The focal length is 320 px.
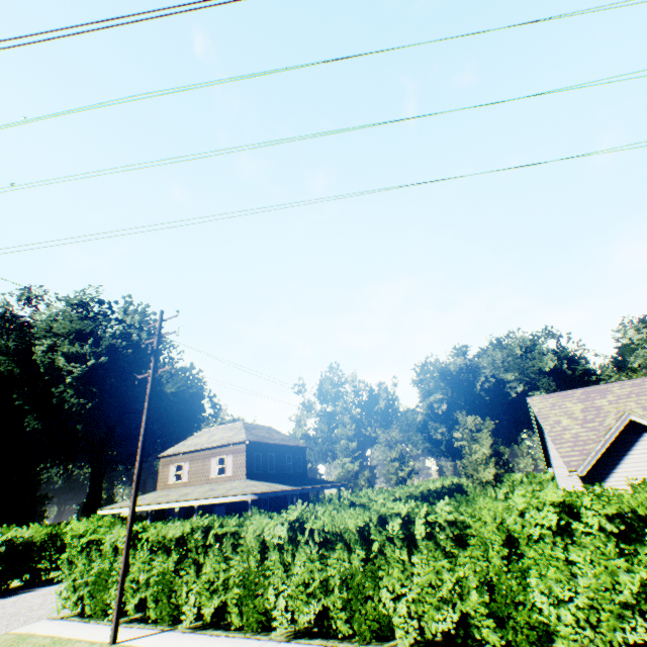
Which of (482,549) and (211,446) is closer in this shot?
(482,549)

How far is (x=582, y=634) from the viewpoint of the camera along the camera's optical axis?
6.75 meters

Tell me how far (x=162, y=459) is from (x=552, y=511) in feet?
106

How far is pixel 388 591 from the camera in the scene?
9039 mm

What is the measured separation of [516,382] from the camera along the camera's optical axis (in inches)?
2264

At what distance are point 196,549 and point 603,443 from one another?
18.1m

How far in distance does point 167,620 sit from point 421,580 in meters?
9.22

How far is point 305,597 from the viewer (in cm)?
930

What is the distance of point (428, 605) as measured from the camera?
316 inches

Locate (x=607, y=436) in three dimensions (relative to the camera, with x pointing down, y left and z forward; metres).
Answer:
(5.18, -13.03, 14.87)

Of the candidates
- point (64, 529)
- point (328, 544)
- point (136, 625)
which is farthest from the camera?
point (64, 529)

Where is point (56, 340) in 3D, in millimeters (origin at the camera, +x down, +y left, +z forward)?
(2419, 38771, 46906)

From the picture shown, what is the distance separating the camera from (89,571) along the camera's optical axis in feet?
44.7

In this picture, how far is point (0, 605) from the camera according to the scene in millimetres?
16781

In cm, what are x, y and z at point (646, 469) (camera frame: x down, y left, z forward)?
(647, -1431, 1433)

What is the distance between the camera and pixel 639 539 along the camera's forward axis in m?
7.05

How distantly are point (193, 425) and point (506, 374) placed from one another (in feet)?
177

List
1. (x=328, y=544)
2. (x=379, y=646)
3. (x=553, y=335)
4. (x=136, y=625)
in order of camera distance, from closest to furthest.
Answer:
(x=379, y=646)
(x=328, y=544)
(x=136, y=625)
(x=553, y=335)

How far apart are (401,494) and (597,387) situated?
550 inches

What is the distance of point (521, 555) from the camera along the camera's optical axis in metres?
7.94

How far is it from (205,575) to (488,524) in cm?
914

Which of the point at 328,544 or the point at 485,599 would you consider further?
the point at 328,544
